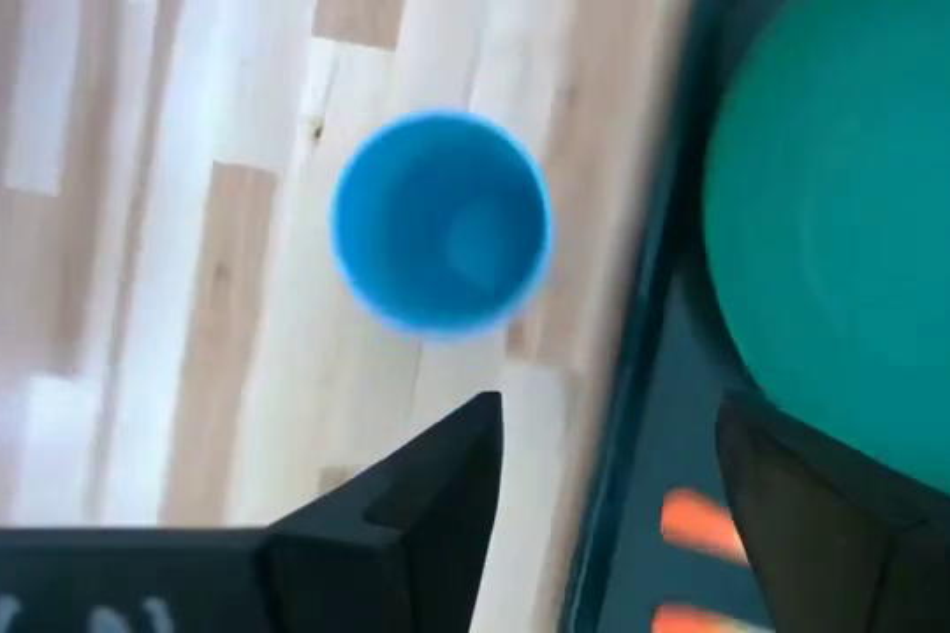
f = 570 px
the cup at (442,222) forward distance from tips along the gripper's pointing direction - 8.1 in
